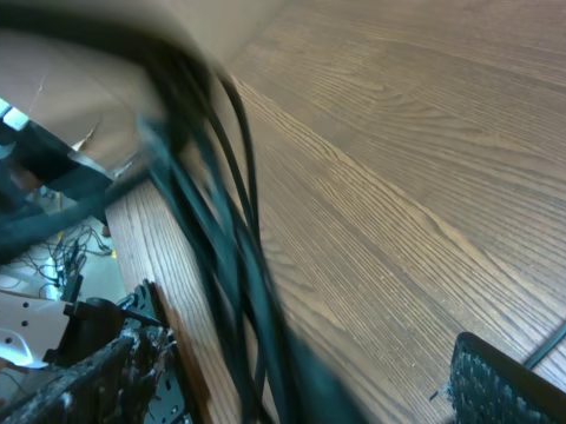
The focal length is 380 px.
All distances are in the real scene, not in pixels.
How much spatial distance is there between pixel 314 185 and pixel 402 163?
5.26 inches

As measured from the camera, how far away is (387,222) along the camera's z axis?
0.459 meters

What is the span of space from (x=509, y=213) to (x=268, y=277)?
30.4cm

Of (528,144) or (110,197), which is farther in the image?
(110,197)

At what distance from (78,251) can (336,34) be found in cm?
262.4

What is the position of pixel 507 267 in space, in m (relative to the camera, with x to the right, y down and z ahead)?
(0.219, 0.055, 0.356)

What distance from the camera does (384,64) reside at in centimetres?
61.1

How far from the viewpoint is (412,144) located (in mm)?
497

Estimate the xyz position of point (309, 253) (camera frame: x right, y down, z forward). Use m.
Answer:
(0.036, 0.055, 0.503)

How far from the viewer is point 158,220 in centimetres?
75.1

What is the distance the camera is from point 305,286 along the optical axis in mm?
481

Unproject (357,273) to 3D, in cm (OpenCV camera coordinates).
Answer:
(8.9, 7.3, 44.7)

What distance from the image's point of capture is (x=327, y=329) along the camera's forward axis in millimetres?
434

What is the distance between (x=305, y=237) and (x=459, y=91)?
0.937 ft

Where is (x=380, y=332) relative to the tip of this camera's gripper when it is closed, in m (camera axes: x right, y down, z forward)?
(0.096, 0.093, 0.302)

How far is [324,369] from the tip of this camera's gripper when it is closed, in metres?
0.348

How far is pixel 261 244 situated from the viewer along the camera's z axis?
22.12 inches

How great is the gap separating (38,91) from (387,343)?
821 millimetres

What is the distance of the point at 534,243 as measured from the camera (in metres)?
0.353

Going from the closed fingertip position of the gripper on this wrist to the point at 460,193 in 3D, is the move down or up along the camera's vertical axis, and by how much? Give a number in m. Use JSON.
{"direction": "up", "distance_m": 0.055}

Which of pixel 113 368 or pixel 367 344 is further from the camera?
pixel 367 344

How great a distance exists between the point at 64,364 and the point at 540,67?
64.0cm

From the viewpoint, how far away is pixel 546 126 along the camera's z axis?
0.404 meters

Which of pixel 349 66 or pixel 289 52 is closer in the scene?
pixel 349 66

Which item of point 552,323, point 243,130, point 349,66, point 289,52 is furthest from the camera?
point 289,52

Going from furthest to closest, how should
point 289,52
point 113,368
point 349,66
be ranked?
point 289,52
point 349,66
point 113,368

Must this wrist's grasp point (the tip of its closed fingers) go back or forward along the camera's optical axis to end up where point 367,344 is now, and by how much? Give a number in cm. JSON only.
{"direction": "forward", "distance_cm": 30.4}
